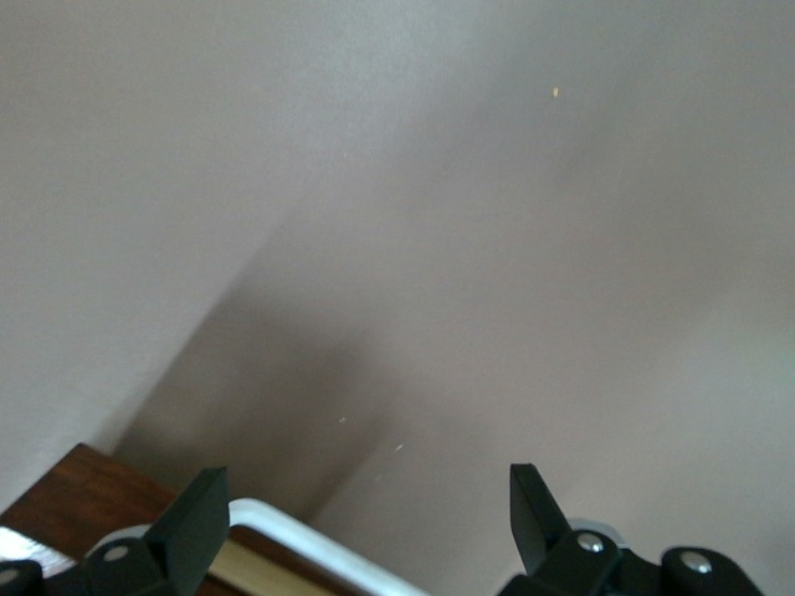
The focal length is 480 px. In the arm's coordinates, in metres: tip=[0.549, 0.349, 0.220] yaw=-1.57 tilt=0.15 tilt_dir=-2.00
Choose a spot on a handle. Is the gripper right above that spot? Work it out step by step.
Handle: at (312, 540)
Where the gripper would land: (345, 327)
Gap right in the image ≈ -0.026 m
Gap up in the image ≈ -0.085 m
Image right, in the arm's axes = (cos(yaw), sin(yaw)) = (cos(-1.57), sin(-1.57)) = (0.001, -1.000)
Image up, in the arm's axes = (-sin(yaw), cos(yaw)) = (1.000, 0.001)
Move = gap right × image right + gap up × image up = -0.026 × (0.001, -1.000) + (-0.085) × (1.000, 0.001) = (-0.085, 0.026) m
Target = tip + move = (0.549, 0.349) + (-0.085, 0.026) = (0.464, 0.375) m
Length of the move = √((-0.085)² + 0.026²) = 0.089 m
Lined up (within 0.02 m)? 0.089 ≥ 0.02, so no
